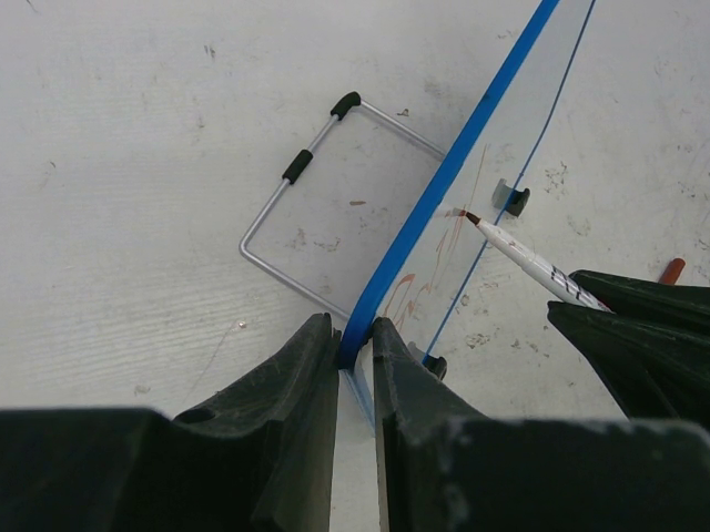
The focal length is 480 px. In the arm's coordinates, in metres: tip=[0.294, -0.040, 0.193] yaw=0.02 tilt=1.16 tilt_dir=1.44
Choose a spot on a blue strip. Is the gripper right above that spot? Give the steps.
Blue strip: pixel (383, 277)
Where the gripper would land: (271, 361)
Gap right in the picture ≈ 0.001 m
Gap up in the picture ≈ 0.010 m
Picture right, in the arm's axes = (cos(yaw), sin(yaw)) = (cos(0.02), sin(0.02)) = (1.000, 0.020)
Picture up, in the arm's axes = (-sin(yaw), cos(yaw)) = (-0.020, 1.000)
Move = gap right · picture right + gap up · picture up = 0.001 · (1.000, 0.020) + 0.010 · (-0.020, 1.000) = (0.001, 0.010) m
Goal = tip + move = (0.294, -0.040) + (0.001, 0.010) = (0.295, -0.030) m
Distance to move = √(0.001² + 0.010²) = 0.010 m
Lined up (within 0.02 m)? 0.010 < 0.02, so yes
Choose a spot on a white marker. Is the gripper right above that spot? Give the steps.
White marker: pixel (539, 268)
Where the gripper would land: (271, 361)
Gap right in the picture ≈ 0.092 m
Gap up in the picture ≈ 0.032 m
Picture right, in the arm's axes = (cos(yaw), sin(yaw)) = (cos(0.02), sin(0.02)) = (1.000, 0.020)
Picture up, in the arm's axes = (-sin(yaw), cos(yaw)) = (-0.020, 1.000)
Move = gap right · picture right + gap up · picture up = 0.092 · (1.000, 0.020) + 0.032 · (-0.020, 1.000) = (0.091, 0.034) m
Goal = tip + move = (0.294, -0.040) + (0.091, 0.034) = (0.385, -0.006) m
Distance to move = √(0.091² + 0.034²) = 0.097 m
Lined up (within 0.02 m)? 0.097 ≥ 0.02, so no
